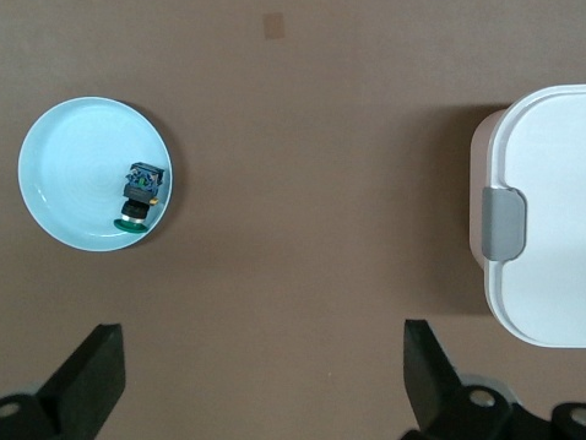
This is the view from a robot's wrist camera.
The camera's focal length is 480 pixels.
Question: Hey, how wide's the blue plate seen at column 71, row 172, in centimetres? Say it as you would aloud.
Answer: Eighteen centimetres

